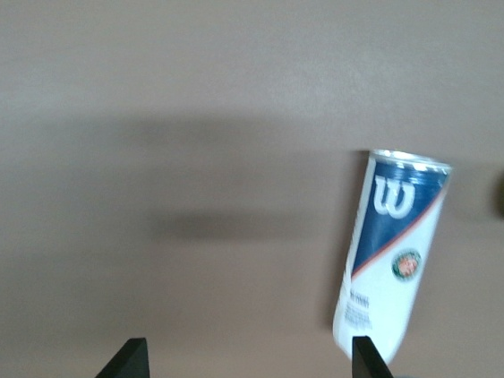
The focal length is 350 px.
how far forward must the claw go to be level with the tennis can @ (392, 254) Around 147 millimeters forward.
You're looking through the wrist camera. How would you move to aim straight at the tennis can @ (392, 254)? Translate 119 millimeters to the right and 8 millimeters up.
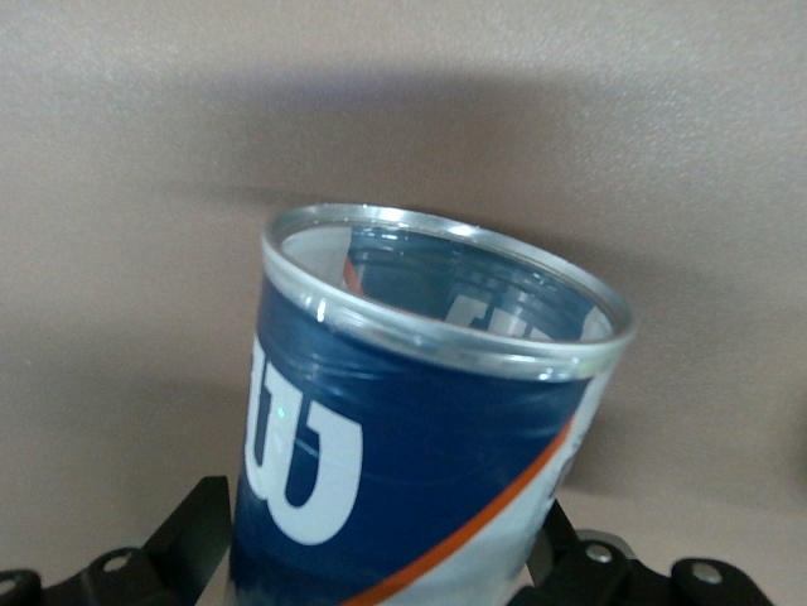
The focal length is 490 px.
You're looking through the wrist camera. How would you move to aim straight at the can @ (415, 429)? Translate 12 millimeters to the right and 46 millimeters up.
